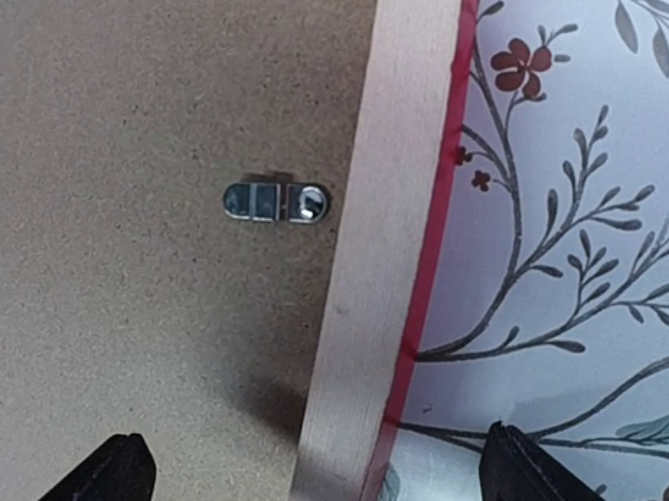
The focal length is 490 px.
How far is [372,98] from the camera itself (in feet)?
0.303

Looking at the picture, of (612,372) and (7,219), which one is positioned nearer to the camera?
(612,372)

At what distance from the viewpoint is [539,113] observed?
0.304 feet

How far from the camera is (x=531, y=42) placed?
0.300 feet

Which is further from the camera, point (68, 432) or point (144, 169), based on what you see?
point (68, 432)

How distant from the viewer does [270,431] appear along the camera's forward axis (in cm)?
11.5

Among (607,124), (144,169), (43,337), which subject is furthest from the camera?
(43,337)

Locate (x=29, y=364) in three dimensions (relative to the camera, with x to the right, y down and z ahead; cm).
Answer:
(-10.9, 4.4, 15.1)

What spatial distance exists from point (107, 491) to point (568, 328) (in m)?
0.096

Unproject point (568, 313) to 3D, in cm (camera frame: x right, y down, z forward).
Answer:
(4.8, 1.4, 9.4)

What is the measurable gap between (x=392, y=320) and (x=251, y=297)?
0.117 ft

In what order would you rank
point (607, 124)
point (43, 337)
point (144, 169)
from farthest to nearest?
point (43, 337), point (144, 169), point (607, 124)

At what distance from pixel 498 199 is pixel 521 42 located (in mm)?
34

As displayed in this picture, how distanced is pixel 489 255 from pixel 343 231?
3.1 cm

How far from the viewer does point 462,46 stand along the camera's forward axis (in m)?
0.090

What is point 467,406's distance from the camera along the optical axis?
10.3 cm

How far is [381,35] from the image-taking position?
3.55 inches

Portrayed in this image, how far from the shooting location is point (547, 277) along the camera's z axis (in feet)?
0.311

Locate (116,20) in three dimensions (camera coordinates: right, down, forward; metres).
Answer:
(-0.064, -0.067, 0.123)

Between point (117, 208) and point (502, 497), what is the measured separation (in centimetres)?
12.0

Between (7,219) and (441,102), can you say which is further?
(7,219)

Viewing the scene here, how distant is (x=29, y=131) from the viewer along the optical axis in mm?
141

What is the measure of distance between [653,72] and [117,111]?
0.134 metres
